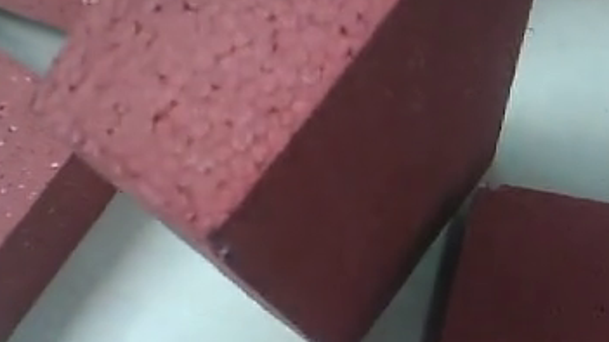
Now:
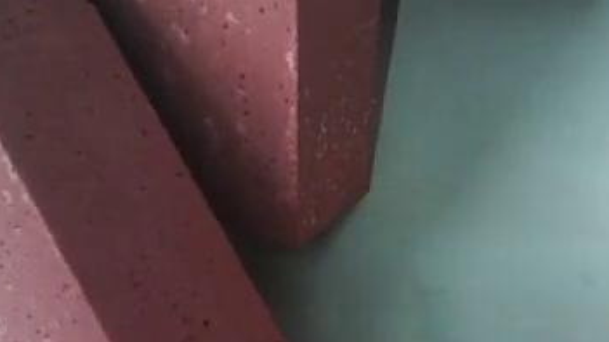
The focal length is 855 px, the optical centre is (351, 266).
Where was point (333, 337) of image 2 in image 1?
hidden
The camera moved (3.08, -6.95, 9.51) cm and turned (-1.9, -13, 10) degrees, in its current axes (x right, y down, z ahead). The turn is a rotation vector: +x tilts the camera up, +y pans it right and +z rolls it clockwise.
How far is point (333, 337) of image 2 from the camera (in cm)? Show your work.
In image 1: hidden, so can't triangulate
Estimated depth ≈ 31.6 cm
